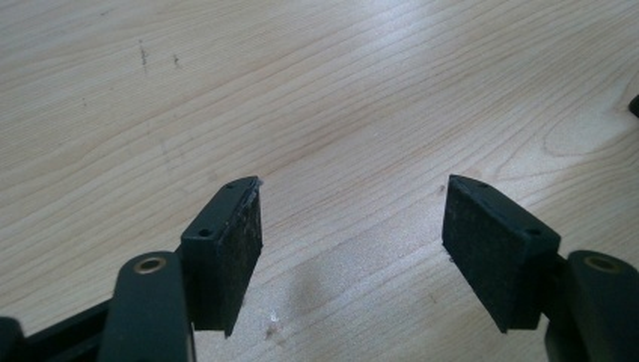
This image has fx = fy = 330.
### How much farther from the viewer is the spot at 232,77 than the spot at 507,172? No need to be exact.
2 inches

### Say how much deeper the spot at 288,49 sits than the spot at 591,174.
Options: 6 inches | 27 inches | 3 inches | 12 inches
3 inches

### In this image, is the spot at 333,134 over 20 inches away from the camera?
Options: Yes | No
No

### How much distance separates the camera from the spot at 291,125?
Options: 7 inches | 11 inches
7 inches

### Tell me the distance from the viewpoint to the spot at 2,266.
Options: 3 inches | 6 inches
6 inches

### what's the real distance the spot at 333,134 to the spot at 288,49
Options: 7 inches | 3 inches
3 inches

